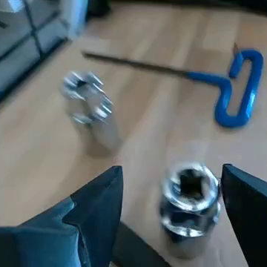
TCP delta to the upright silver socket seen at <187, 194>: right 0.6cm, down 1.0cm, back 0.0cm
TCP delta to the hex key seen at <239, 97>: right 6.3cm, up 1.4cm, forward 10.5cm
